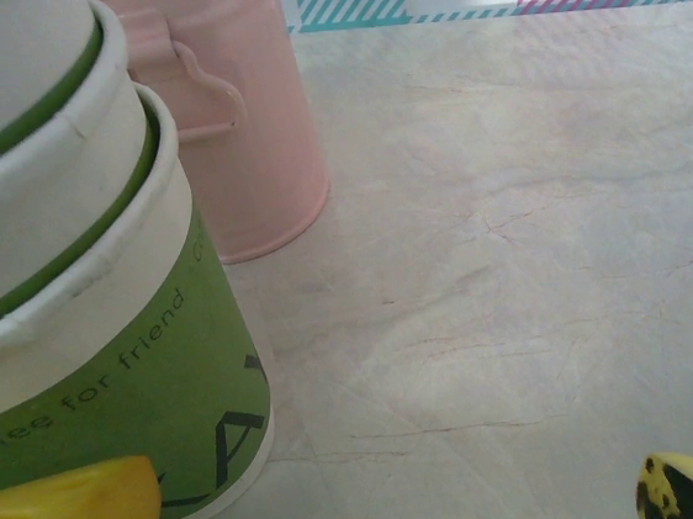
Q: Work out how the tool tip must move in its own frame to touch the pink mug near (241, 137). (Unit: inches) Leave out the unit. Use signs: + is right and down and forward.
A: (-2.2, -1.8, 4.7)
